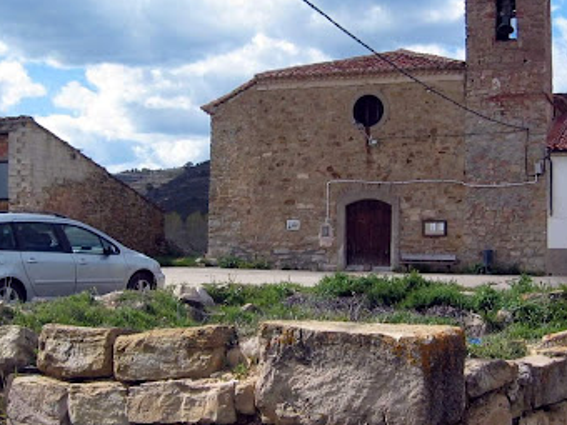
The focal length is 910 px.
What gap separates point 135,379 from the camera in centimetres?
448

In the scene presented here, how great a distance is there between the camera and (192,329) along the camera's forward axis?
4.46m

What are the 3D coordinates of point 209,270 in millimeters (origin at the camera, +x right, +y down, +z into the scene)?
(-2027, 1605, 25239)

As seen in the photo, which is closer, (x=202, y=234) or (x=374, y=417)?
(x=374, y=417)

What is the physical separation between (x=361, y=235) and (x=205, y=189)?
1196cm

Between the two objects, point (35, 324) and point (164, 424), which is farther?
point (35, 324)

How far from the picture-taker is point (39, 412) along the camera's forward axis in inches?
186

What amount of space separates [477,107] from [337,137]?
4179 millimetres

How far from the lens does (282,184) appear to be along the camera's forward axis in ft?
89.5

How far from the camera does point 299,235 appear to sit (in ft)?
88.2

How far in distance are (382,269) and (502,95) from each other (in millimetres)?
5896

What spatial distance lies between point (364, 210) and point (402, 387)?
2310 centimetres

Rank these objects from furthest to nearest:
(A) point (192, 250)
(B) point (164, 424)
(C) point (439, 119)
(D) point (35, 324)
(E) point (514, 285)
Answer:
(A) point (192, 250) → (C) point (439, 119) → (E) point (514, 285) → (D) point (35, 324) → (B) point (164, 424)

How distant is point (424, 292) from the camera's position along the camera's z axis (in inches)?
501

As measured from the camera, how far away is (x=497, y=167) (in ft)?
81.5

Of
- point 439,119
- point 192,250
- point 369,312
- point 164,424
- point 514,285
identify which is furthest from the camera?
point 192,250

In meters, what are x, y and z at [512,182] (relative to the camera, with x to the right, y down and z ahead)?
(6.26, -0.82, 24.64)

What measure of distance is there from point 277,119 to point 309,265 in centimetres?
454

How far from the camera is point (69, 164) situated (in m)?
29.6

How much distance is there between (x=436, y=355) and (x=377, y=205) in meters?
22.9

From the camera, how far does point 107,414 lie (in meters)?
4.52

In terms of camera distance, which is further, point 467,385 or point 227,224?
point 227,224

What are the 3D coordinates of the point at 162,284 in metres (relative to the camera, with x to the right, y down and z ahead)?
(-1.77, 1.05, 13.52)
